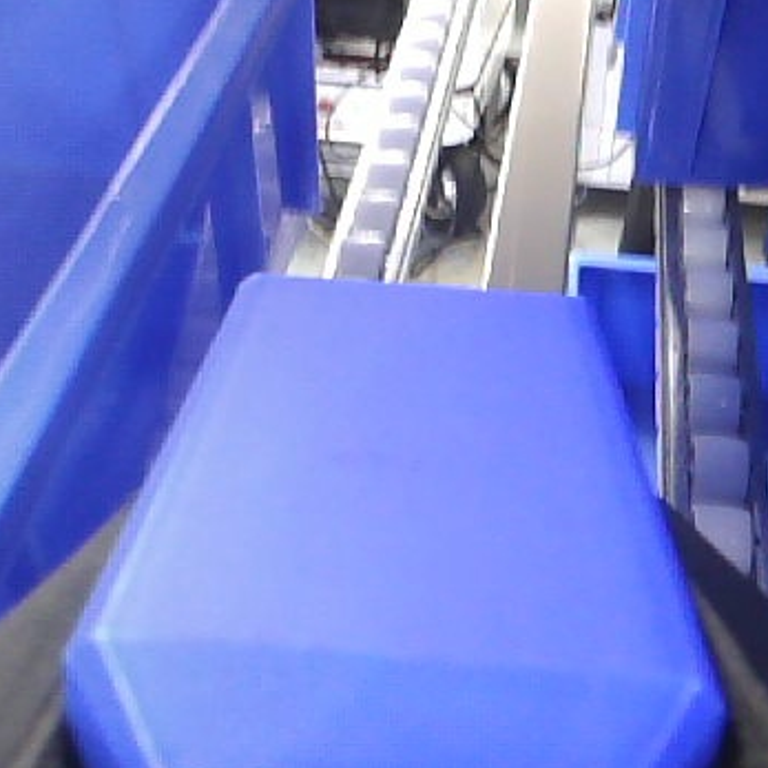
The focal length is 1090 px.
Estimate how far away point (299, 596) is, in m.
0.079
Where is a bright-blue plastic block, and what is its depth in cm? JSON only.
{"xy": [392, 558], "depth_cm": 8.3}
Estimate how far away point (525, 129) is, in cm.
60.8
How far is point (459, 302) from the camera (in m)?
0.122
